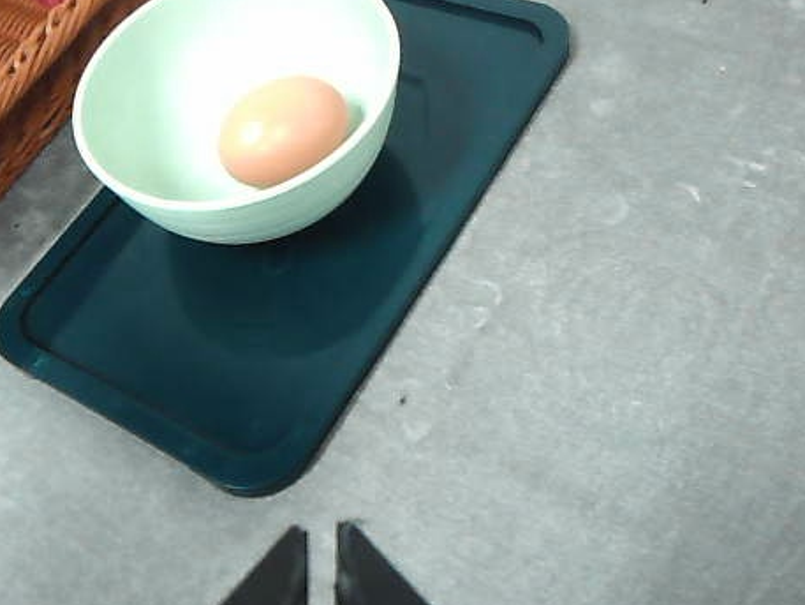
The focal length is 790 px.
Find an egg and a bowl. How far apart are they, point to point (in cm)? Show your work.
Egg: at (288, 124), depth ≈ 32.1 cm
Bowl: at (247, 25), depth ≈ 34.9 cm
Difference across the image ≈ 5.4 cm
Depth difference = 34.9 − 32.1 = 2.8 cm
Distance = √(difference across the image² + depth difference²) = √(5.4² + 2.8²) = 6.1 cm
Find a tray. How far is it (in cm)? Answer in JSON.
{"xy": [228, 353], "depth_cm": 32.5}
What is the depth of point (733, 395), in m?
0.280
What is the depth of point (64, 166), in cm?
40.1
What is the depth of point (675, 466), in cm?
27.3
